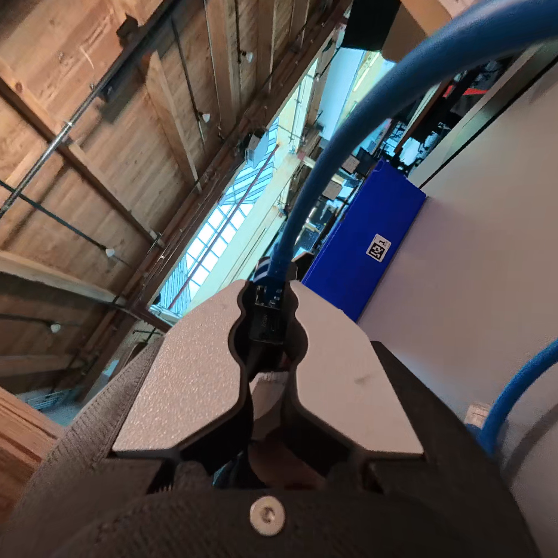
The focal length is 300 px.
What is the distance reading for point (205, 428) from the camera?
0.064m

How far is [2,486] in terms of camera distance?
601mm

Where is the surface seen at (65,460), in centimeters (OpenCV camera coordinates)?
(-4.4, 3.8, 5.7)

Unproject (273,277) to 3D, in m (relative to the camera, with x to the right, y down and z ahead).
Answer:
(-0.002, 0.001, 0.127)

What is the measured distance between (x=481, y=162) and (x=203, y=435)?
1.514ft

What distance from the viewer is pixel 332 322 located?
0.102m

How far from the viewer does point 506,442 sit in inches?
5.31

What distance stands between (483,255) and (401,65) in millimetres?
245

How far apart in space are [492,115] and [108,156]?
4127 mm

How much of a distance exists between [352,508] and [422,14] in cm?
50.8

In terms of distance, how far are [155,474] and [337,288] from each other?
44.6 centimetres

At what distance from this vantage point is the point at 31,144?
2.754 metres

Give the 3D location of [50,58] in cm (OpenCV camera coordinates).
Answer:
(-186.6, -175.9, 257.3)

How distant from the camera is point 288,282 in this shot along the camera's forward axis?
0.125 meters

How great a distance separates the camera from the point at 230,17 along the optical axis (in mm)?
4474

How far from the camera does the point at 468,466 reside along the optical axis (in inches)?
2.32

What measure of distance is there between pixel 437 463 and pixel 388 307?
347 millimetres

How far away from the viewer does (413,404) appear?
0.072 meters
